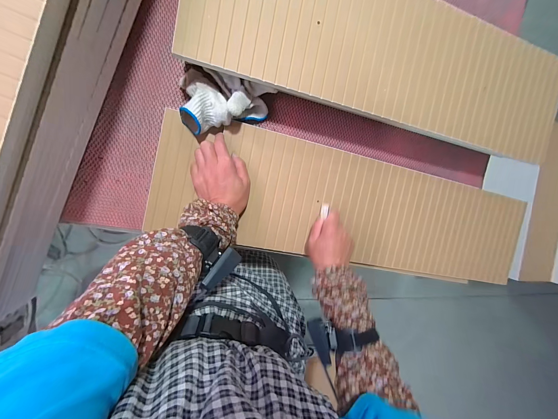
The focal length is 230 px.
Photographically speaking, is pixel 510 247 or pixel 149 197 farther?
pixel 510 247

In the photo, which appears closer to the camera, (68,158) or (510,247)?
(68,158)

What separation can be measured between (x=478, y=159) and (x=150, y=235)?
2.150 feet

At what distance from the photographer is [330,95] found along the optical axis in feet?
1.298

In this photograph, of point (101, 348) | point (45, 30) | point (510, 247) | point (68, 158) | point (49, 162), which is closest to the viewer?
point (101, 348)

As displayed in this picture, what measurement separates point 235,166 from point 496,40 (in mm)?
543

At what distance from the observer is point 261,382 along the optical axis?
245mm

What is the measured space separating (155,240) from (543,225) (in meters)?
1.558

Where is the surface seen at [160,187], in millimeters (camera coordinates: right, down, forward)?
(-212, -38, 419)

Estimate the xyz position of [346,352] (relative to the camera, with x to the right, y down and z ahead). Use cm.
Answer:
(10.5, 22.2, 36.5)

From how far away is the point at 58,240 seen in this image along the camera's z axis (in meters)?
0.994

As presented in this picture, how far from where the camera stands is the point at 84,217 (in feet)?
1.342

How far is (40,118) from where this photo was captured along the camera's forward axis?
0.902 feet

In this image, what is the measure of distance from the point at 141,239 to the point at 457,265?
657mm

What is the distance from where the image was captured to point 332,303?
385 millimetres

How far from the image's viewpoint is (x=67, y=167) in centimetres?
36.3

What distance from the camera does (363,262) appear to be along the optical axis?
50.6cm

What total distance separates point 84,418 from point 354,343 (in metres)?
0.328

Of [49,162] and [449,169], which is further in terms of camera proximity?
[449,169]

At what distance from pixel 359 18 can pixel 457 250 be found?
52.8 centimetres

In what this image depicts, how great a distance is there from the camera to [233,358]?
274mm

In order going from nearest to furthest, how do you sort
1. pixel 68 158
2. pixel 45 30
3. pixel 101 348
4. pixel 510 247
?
pixel 101 348 < pixel 45 30 < pixel 68 158 < pixel 510 247

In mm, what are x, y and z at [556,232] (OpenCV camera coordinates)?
(1205, 99, 1018)
